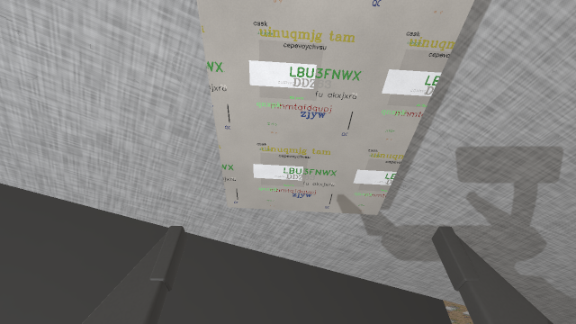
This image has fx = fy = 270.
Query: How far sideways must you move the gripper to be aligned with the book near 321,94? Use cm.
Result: right: 1.4 cm
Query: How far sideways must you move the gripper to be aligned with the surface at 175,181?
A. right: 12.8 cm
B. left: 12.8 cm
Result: B
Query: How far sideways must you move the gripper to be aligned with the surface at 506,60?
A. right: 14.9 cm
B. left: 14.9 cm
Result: A
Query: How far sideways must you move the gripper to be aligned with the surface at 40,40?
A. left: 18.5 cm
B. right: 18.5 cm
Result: A
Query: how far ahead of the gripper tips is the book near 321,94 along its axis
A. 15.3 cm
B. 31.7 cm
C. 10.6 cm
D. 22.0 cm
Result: C
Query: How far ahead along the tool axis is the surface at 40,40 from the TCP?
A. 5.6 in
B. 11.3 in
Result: A
